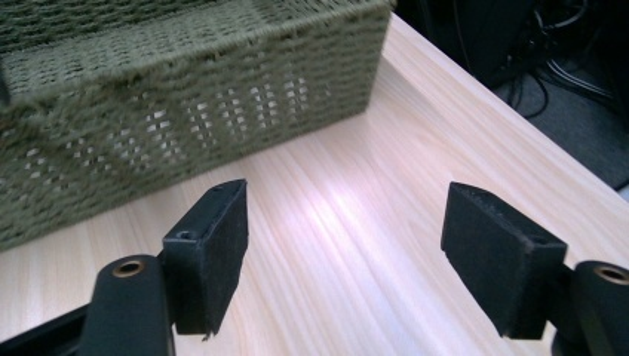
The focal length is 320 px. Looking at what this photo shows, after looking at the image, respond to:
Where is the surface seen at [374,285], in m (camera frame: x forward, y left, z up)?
(0.239, -0.045, -0.080)

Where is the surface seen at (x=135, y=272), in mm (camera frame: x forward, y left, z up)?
(62, 34, -18)

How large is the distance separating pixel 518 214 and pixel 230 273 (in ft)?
0.236

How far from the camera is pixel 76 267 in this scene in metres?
0.241

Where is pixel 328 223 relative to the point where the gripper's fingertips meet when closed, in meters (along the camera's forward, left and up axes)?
(0.153, -0.003, -0.031)

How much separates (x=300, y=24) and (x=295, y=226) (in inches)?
5.94

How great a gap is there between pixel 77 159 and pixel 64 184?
1.04 inches

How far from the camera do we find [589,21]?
1.263 meters

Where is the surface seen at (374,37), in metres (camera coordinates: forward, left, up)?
(0.259, -0.049, 0.113)

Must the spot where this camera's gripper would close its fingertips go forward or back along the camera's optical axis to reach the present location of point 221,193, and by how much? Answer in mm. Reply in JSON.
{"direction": "back", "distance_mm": 28}

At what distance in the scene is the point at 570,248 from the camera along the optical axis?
259 mm

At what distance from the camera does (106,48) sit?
0.380m

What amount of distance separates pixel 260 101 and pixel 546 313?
227 mm

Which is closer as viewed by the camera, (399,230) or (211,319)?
(211,319)

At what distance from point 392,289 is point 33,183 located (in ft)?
0.850

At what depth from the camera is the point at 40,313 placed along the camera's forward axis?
223mm

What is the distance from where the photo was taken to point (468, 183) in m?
0.291

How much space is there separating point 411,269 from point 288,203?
111 mm

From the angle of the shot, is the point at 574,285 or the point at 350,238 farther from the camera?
the point at 350,238

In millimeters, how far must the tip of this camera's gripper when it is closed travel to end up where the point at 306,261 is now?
148

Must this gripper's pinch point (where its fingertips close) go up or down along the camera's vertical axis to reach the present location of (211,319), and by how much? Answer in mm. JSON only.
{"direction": "down", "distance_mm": 24}

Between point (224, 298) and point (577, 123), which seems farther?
point (577, 123)

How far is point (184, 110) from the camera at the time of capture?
22.9 centimetres

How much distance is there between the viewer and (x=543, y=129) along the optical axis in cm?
123.7

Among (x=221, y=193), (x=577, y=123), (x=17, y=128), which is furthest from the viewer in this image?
(x=577, y=123)

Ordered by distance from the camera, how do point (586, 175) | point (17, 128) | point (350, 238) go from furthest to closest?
point (586, 175) > point (350, 238) > point (17, 128)

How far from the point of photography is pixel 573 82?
1.375m
